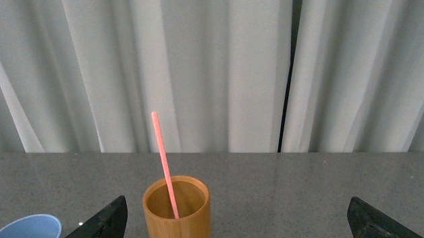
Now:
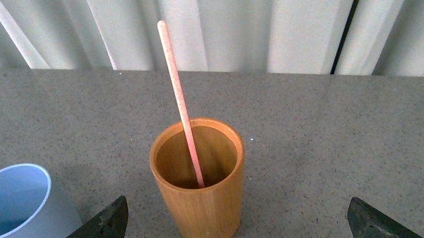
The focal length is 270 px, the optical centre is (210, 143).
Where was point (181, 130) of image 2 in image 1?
[164, 183]
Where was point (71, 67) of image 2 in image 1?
[64, 150]
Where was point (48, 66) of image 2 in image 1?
[43, 150]
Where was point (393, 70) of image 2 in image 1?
[322, 148]
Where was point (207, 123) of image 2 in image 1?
[183, 179]
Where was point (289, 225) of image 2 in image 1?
out of view
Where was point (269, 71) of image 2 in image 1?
[230, 151]
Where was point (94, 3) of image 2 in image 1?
[93, 102]
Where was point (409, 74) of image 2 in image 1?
[334, 151]
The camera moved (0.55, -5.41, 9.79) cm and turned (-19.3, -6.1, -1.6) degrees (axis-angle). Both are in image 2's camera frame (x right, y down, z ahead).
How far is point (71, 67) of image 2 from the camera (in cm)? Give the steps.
Match in image 1: (64, 150)
Lens distortion: small
Corrected for the turn = (64, 150) rotated by (19.3, 6.1, 1.6) degrees = (94, 54)
Shift in x = 94 - 71 = 23 px
Pixels from centre = 94 - 210 = -116 px
Depth = (focal length · move right - pixels from centre · move ahead) / shift = (270 · 0.55 - (-116) · 9.79) / 23 = (148.5 - (-1135.64)) / 23 = 1284.14 / 23 = 55.8 cm
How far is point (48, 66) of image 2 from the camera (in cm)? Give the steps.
Match in image 1: (43, 150)
Lens distortion: small
Corrected for the turn = (43, 150) rotated by (19.3, 6.1, 1.6) degrees = (74, 54)
Shift in x = 74 - 48 = 26 px
Pixels from centre = 74 - 210 = -136 px
Depth = (focal length · move right - pixels from centre · move ahead) / shift = (270 · 0.55 - (-136) · 9.79) / 26 = (148.5 - (-1331.44)) / 26 = 1479.94 / 26 = 56.9 cm
